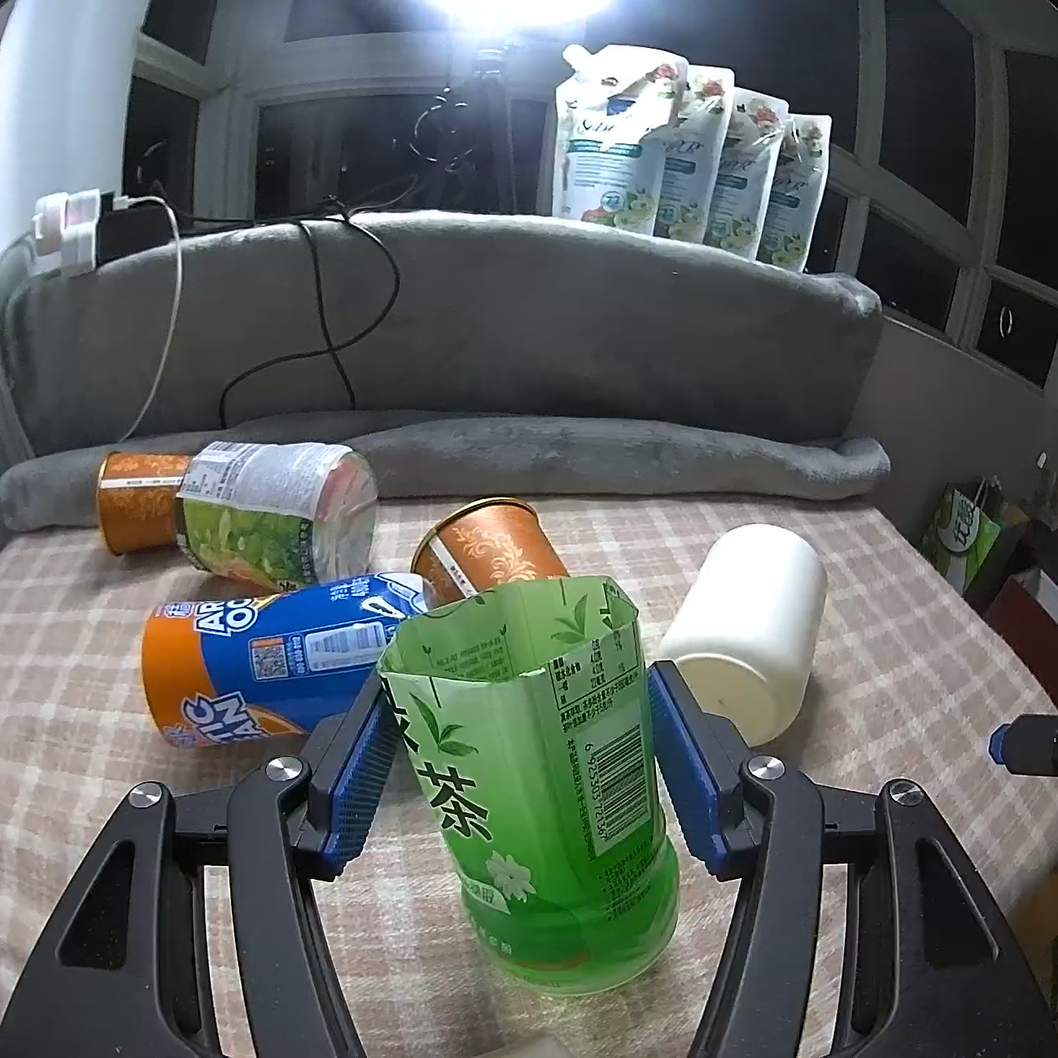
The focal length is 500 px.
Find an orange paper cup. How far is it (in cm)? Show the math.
Position in the image: (487, 549)
Endpoints: (411, 563), (544, 533)
Apparent size = sqrt((544 - 411)**2 + (563 - 533)**2) = 136 px
Actual size ~ 6.4 cm
Depth = focal length * actual size / apparent size = 500 * 6.4 / 136 = 23.5 cm
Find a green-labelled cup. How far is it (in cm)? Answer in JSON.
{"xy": [275, 512], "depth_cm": 21.3}
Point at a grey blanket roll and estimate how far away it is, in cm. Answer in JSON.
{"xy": [617, 455], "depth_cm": 36.5}
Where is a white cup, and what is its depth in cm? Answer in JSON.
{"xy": [755, 627], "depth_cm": 18.1}
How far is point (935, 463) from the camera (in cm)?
50.6
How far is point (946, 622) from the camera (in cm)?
28.6
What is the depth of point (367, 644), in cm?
17.0
